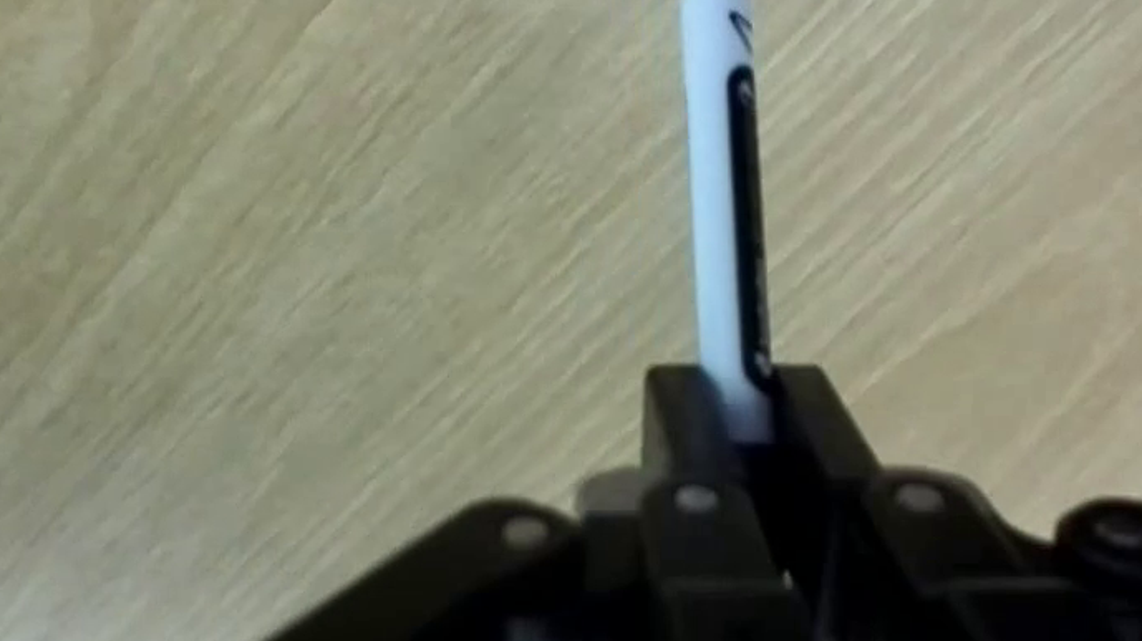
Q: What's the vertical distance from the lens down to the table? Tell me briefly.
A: The camera is at 0.242m.
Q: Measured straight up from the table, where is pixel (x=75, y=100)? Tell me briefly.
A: It's 0.000m up.
